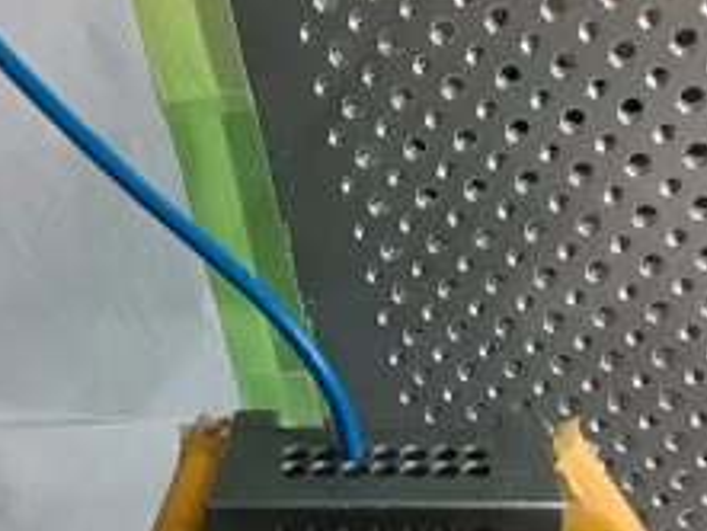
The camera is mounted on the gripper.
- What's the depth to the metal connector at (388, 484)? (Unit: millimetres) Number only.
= 107
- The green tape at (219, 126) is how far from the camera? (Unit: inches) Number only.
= 15.5
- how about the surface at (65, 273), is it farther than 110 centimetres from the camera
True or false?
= false
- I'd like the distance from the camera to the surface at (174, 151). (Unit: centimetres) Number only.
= 40.8
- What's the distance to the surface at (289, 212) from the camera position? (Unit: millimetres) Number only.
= 402
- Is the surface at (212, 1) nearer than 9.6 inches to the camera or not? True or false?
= false
